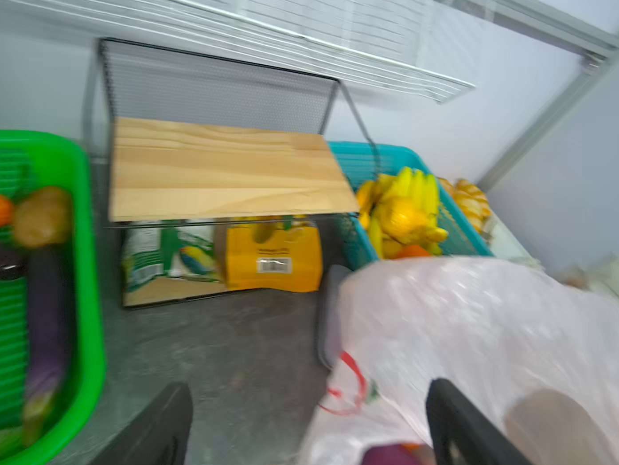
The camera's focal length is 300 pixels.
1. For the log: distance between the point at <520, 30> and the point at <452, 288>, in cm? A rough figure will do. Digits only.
56
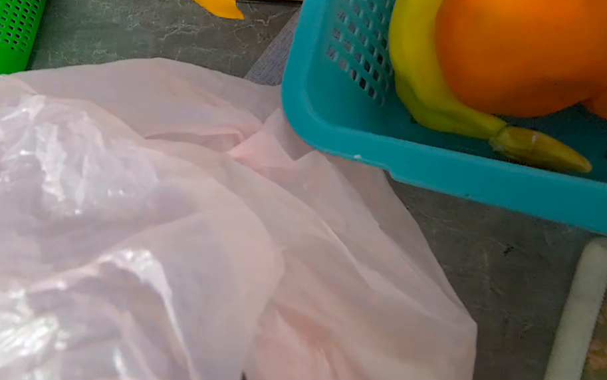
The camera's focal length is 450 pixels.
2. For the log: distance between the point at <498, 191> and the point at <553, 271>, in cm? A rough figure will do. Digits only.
11
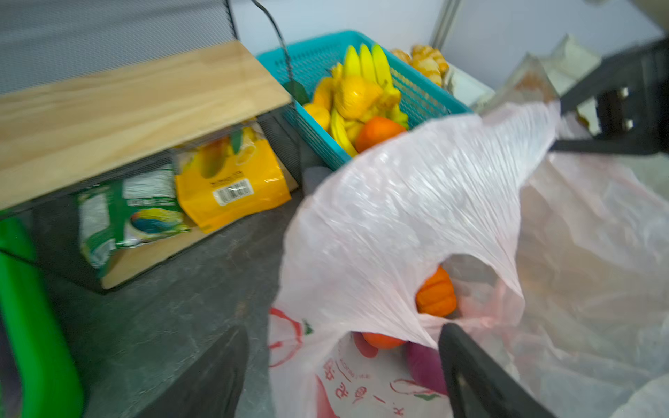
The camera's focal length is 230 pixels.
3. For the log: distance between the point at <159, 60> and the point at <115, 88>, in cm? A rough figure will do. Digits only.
7
